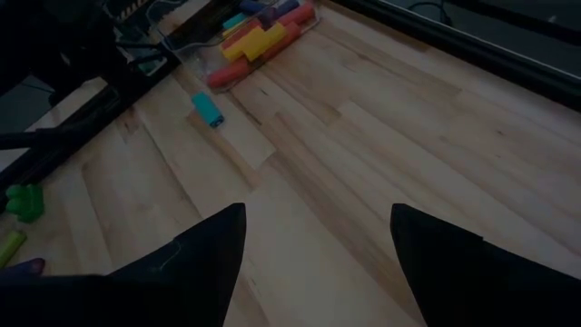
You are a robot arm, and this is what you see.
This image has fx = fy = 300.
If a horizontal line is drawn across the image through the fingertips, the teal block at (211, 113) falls above it.
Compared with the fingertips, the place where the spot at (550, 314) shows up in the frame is lower.
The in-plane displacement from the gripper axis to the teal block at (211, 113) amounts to 138 millimetres to the left and 32 millimetres down.
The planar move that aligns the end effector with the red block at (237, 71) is 102 millimetres to the left and 29 millimetres up.
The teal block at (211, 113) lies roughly 389 millimetres from the fingertips.
